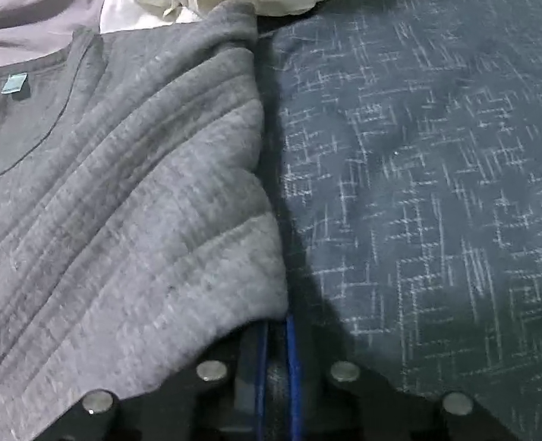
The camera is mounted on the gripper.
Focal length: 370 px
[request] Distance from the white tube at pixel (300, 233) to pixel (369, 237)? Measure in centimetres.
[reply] This photo doesn't show any white tube.
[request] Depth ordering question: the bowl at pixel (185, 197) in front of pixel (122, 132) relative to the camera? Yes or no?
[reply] I can't tell, because I don't see any bowl.
